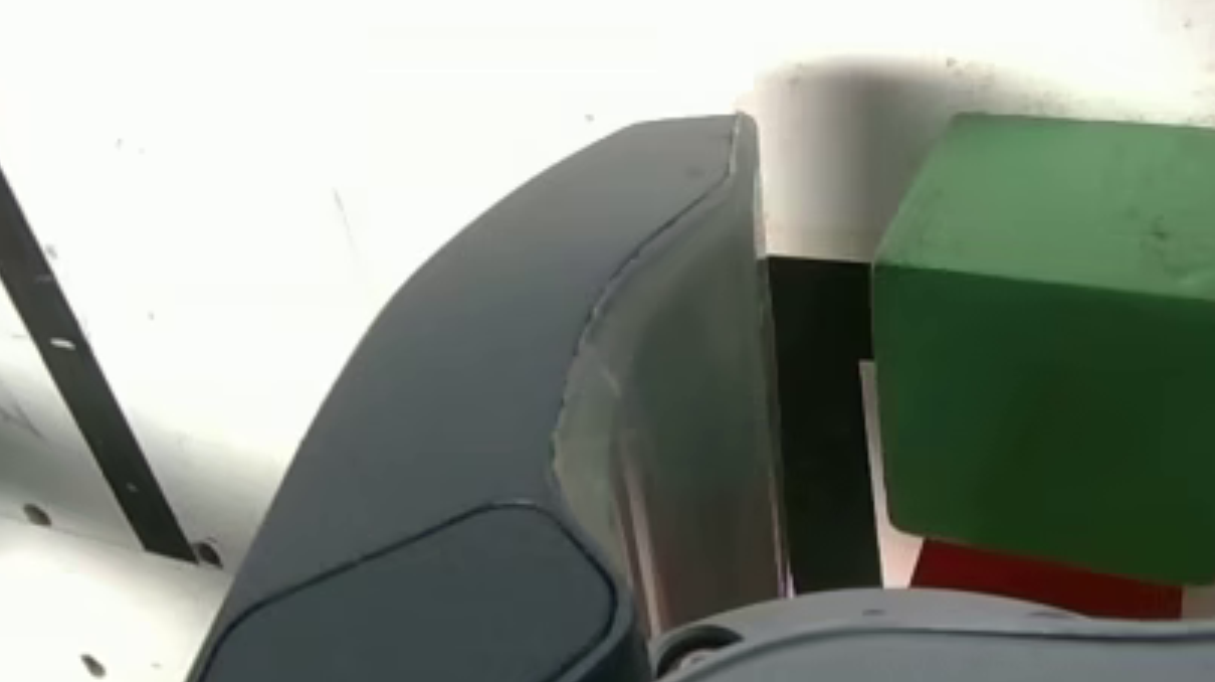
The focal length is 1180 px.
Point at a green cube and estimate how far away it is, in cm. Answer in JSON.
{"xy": [1065, 267], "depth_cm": 12.6}
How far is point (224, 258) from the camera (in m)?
0.24
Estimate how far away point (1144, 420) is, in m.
0.13
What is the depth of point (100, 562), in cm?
32.5
